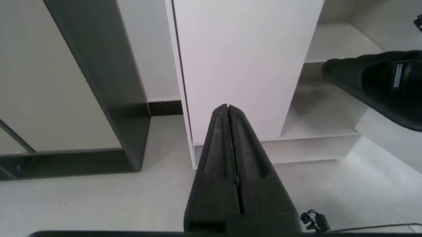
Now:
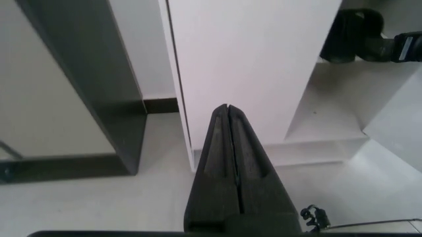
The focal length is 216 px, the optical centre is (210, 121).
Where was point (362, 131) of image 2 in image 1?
[354, 128]
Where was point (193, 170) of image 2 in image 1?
[194, 168]
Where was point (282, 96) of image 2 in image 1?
[276, 93]
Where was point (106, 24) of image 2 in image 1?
[116, 30]
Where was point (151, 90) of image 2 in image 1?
[156, 92]
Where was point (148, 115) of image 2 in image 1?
[152, 117]
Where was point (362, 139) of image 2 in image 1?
[354, 137]
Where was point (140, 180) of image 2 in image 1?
[144, 178]
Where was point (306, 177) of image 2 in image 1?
[303, 174]
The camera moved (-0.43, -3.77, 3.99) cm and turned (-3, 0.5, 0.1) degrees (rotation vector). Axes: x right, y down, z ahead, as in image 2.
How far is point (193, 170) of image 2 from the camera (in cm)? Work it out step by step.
Match in image 1: (194, 168)
Lens distortion: small
With the camera's turn undone = (194, 168) rotated by (3, -0.5, -0.1) degrees = (192, 156)
Disparity in y = 156 - 170 = -14 px
Pixels from centre = 156 - 121 = 35 px
Depth = (focal length * move down - pixels from centre * move ahead) / disparity = (216 * (-3.77) - 35 * 3.99) / (-14) = (-814.32 - 139.65) / (-14) = -953.97 / (-14) = 68.1 cm
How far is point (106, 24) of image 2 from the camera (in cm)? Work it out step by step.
Match in image 1: (116, 30)
Lens distortion: small
With the camera's turn undone = (116, 30) rotated by (3, -0.5, -0.1) degrees = (111, 16)
Disparity in y = 16 - 24 = -8 px, too small to triangulate
Depth by eye ~ 53.6 cm
